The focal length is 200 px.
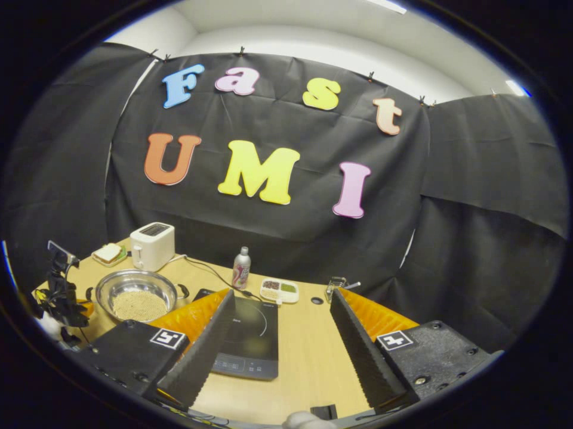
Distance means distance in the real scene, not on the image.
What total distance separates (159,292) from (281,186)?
724 mm

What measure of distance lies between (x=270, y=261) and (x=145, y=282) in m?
0.610

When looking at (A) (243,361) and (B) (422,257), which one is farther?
(B) (422,257)

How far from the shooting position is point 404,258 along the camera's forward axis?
0.967m

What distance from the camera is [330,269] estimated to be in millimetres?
957

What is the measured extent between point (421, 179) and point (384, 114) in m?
0.486

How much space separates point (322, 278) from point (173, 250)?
77.3cm

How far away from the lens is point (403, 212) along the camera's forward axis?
941 mm

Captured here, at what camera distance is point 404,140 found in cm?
89.6

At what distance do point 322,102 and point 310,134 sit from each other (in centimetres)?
25.5

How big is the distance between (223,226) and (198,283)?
34.7 centimetres

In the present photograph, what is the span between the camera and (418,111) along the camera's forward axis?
0.882 m

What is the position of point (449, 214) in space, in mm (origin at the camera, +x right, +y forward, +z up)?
(830, 719, 9)

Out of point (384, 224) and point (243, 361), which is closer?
point (243, 361)

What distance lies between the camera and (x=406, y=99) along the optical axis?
88.2cm

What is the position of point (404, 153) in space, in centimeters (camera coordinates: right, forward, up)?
(68.4, 91.3, 40.5)

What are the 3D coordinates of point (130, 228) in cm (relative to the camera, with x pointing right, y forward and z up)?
(-90.9, 85.2, -8.5)

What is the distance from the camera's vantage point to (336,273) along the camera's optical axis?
0.961 m

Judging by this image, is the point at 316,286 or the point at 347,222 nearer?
the point at 316,286

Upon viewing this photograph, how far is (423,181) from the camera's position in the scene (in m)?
0.927

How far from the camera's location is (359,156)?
36.04 inches
